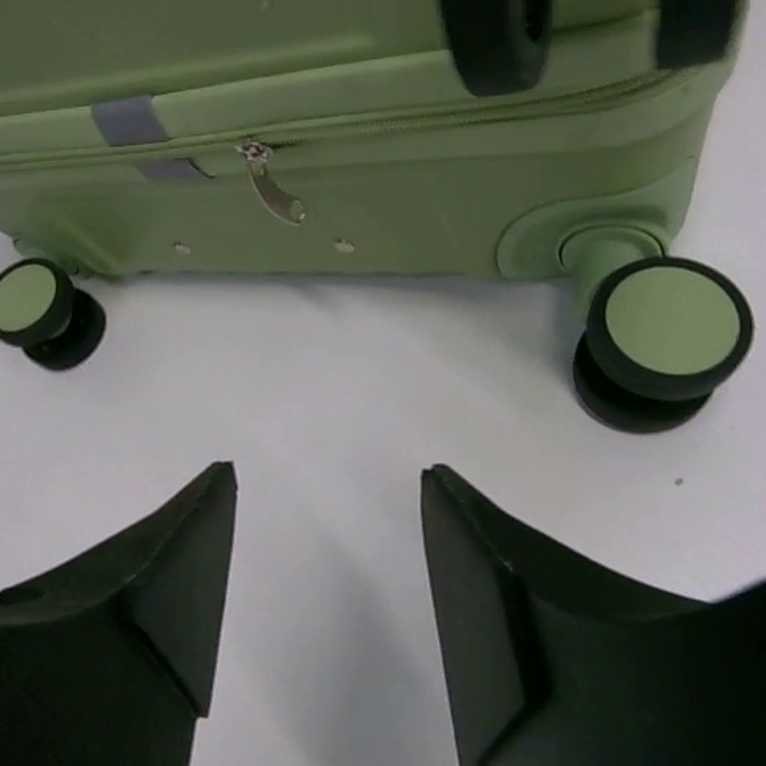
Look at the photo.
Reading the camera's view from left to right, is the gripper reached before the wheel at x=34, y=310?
no
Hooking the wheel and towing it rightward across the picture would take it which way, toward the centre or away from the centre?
toward the centre
